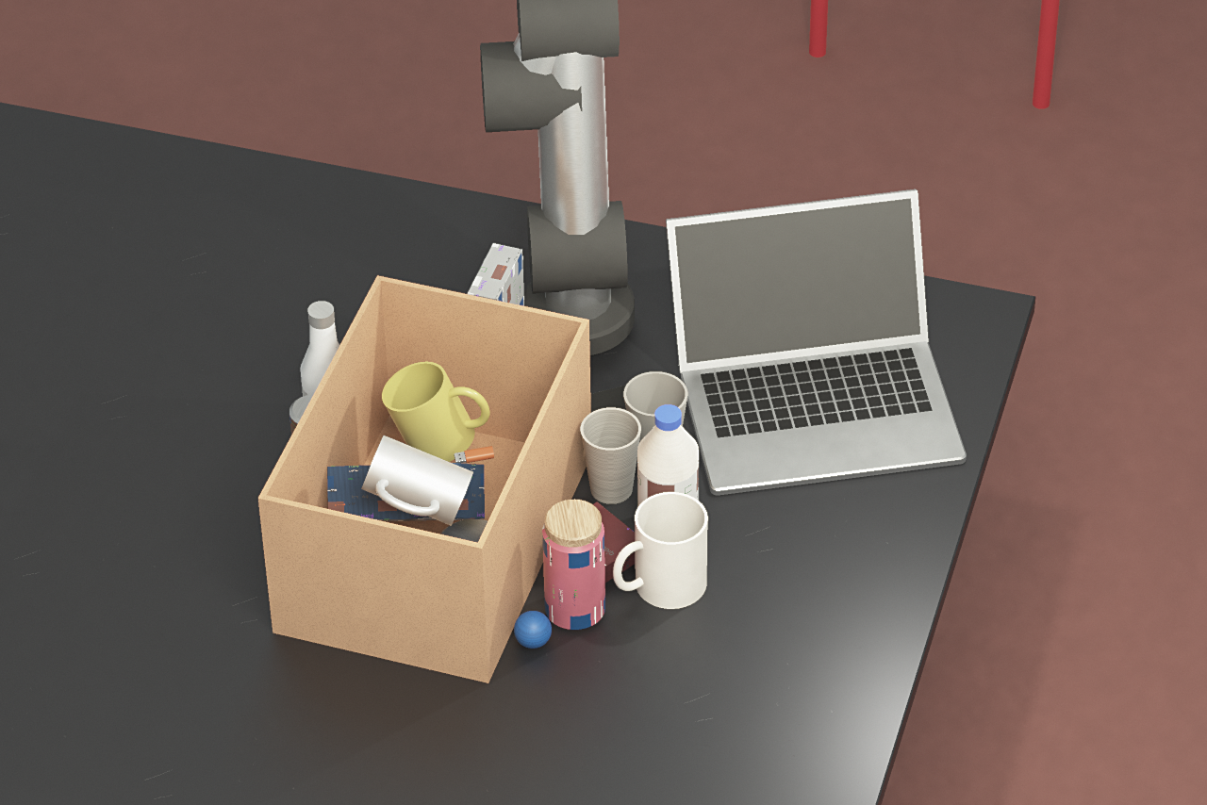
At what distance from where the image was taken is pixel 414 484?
4.093 m

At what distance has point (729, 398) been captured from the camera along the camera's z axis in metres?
4.425

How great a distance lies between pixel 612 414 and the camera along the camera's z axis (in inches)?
169.00

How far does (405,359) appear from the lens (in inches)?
171.42

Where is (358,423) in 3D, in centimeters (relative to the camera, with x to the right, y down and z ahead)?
(-28.8, 2.5, 430.8)

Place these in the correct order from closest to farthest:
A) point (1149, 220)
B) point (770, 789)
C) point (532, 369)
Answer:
point (770, 789) < point (532, 369) < point (1149, 220)

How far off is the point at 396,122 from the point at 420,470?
1878 millimetres

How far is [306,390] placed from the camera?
428.7 centimetres

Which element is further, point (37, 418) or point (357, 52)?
point (357, 52)

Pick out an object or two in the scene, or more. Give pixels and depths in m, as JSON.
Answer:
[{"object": "cup", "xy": [611, 452], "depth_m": 4.244}, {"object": "mug", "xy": [668, 551], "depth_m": 4.131}]

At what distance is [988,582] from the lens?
16.918 feet

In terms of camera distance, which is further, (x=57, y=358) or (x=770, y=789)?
(x=57, y=358)

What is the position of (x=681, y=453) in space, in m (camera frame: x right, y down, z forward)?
(0.088, 0.058, 4.165)

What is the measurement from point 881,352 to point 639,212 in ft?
4.270

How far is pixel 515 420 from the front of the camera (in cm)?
436.8

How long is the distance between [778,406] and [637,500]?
262 millimetres

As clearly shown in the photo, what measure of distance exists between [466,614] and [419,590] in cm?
5.8

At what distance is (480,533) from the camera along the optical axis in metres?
4.232
